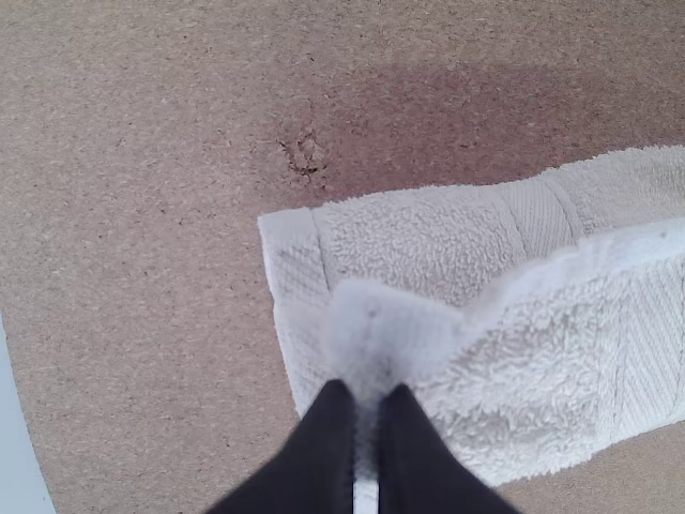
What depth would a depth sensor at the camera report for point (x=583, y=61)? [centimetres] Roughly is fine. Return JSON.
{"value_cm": 18}
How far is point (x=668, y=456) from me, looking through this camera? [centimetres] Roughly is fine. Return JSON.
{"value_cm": 22}
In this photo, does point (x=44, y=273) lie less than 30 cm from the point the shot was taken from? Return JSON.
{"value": true}
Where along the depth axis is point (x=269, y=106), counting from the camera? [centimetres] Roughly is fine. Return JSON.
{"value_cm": 18}
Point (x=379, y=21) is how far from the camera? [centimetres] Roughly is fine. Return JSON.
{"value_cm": 17}
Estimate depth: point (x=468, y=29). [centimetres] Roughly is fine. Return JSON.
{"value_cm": 18}
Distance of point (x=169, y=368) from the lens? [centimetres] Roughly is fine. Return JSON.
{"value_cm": 19}
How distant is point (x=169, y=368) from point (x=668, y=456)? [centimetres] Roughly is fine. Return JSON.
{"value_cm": 21}
